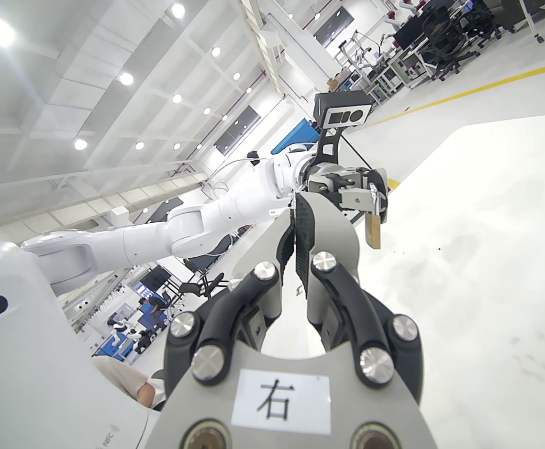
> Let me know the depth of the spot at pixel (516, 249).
24 centimetres.
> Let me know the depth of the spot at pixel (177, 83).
454 centimetres.
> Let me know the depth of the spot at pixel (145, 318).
525 centimetres.
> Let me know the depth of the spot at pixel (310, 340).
47 centimetres.
